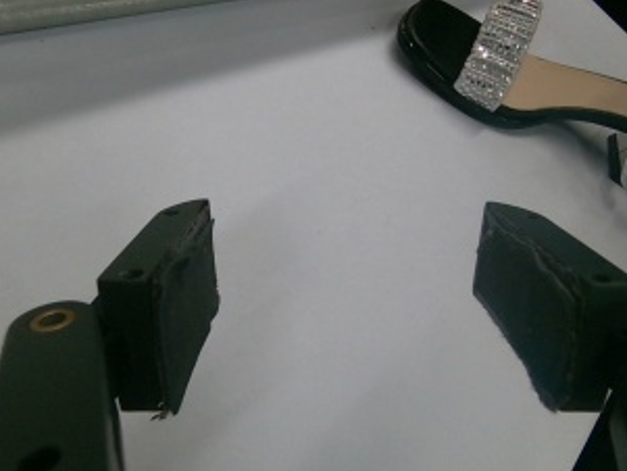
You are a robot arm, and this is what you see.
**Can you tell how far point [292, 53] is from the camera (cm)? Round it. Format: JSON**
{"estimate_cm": 25}

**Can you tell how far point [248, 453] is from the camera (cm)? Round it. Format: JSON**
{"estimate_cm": 15}

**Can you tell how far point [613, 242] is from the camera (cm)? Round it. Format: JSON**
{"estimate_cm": 29}

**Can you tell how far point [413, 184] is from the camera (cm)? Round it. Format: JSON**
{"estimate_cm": 24}

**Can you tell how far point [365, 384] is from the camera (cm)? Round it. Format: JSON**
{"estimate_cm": 17}

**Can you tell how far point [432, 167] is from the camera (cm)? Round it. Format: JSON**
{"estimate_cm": 25}

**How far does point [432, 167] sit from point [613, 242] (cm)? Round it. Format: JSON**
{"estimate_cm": 14}

